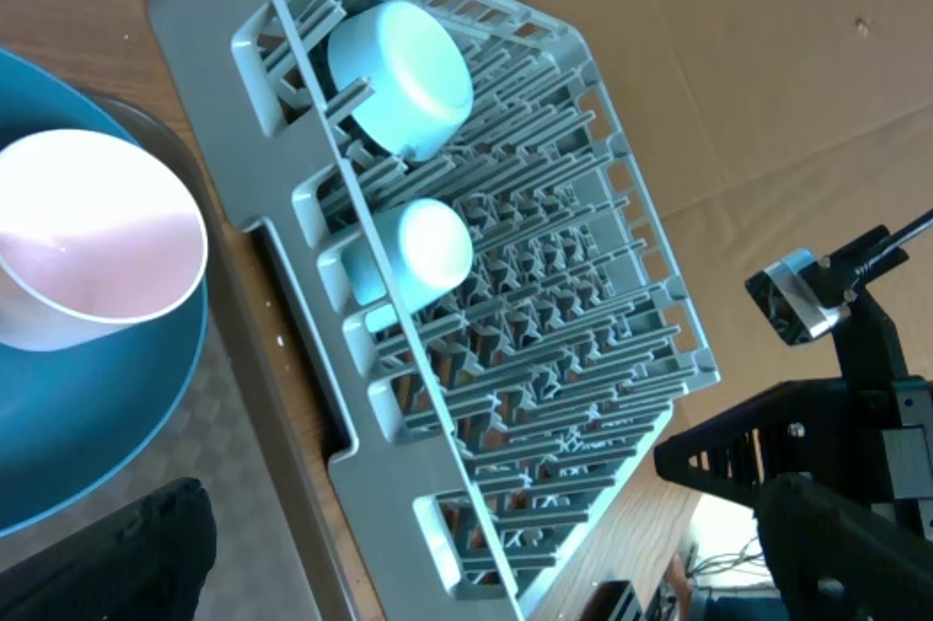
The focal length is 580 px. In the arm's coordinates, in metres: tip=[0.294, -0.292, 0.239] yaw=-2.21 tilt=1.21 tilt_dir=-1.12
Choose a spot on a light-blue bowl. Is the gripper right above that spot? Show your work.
Light-blue bowl: pixel (77, 401)
Spot straight below the gripper: (3, 576)
Offset right in the image ≈ -0.002 m
Offset up in the image ≈ 0.070 m
Image right, in the arm's axes = (cos(yaw), sin(yaw)) = (cos(-2.21), sin(-2.21)) = (-0.597, -0.803)
Image up, in the arm's axes = (-sin(yaw), cos(yaw)) = (0.803, -0.597)
Move = offset right · image right + offset up · image up = -0.002 · (-0.597, -0.803) + 0.070 · (0.803, -0.597) = (0.057, -0.040) m
New position = tip + move = (0.294, -0.292) + (0.057, -0.040) = (0.351, -0.332) m
Distance to move = √(0.057² + (-0.040)²) = 0.070 m
Lined up (within 0.02 m)? 0.070 ≥ 0.02, so no
